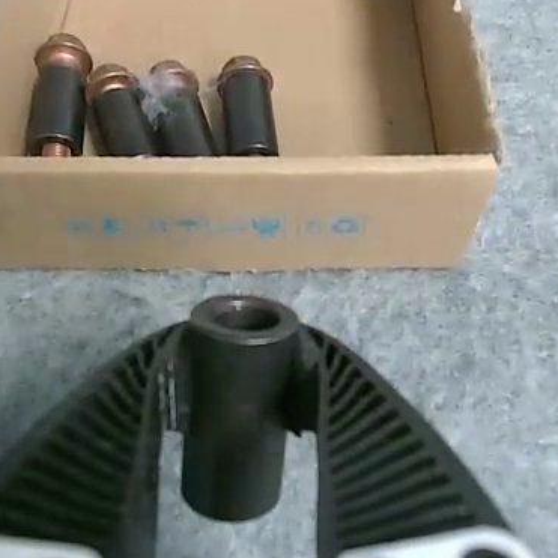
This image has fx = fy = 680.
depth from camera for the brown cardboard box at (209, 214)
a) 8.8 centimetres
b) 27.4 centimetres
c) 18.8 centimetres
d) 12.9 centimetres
c) 18.8 centimetres

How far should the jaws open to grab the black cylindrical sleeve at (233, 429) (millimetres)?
16 millimetres

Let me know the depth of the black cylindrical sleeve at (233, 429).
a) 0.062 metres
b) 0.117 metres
b) 0.117 metres

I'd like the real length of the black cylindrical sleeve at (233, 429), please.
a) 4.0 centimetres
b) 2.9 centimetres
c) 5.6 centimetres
a) 4.0 centimetres

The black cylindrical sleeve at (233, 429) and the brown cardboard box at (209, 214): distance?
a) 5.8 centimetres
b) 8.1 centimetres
b) 8.1 centimetres

